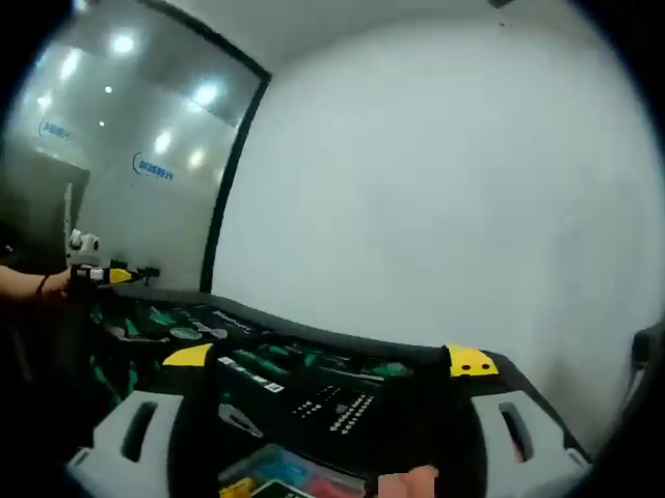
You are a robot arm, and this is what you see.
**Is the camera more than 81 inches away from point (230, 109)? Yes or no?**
no

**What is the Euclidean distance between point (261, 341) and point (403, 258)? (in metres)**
0.423 metres

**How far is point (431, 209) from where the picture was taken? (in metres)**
0.562 metres

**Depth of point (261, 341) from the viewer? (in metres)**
0.337 metres

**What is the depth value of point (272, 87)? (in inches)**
45.5 inches

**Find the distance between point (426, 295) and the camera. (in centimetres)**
53.3 centimetres

